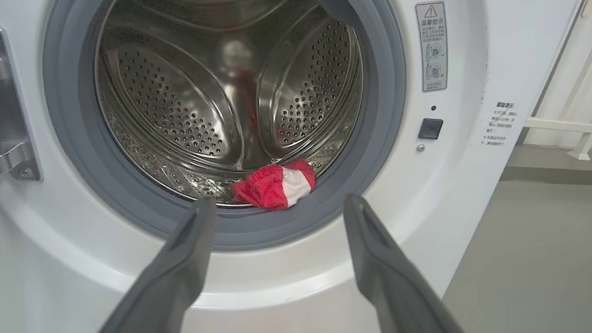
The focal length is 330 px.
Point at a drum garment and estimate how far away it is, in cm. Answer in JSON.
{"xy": [273, 185], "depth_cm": 43.1}
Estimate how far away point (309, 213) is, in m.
0.383
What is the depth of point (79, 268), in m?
0.359
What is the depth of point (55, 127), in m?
0.298
